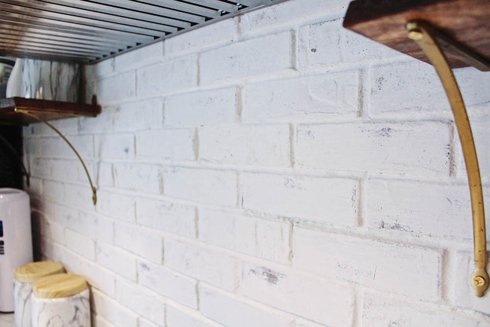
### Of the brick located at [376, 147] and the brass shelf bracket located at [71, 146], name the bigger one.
the brass shelf bracket

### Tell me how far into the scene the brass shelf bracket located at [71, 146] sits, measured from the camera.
107.6 cm

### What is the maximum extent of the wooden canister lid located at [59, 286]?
10.3 cm

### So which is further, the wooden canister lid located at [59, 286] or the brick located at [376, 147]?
the wooden canister lid

